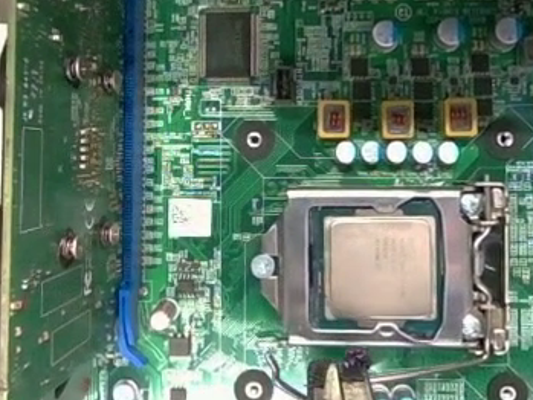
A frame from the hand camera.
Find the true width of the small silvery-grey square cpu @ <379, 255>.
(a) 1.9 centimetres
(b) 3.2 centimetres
(b) 3.2 centimetres
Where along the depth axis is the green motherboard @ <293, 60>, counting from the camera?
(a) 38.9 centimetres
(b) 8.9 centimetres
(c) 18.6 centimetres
(c) 18.6 centimetres
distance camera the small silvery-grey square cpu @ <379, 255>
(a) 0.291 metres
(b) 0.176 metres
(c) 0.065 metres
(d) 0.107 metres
(b) 0.176 metres
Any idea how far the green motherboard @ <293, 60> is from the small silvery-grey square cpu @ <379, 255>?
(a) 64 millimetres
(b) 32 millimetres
(a) 64 millimetres
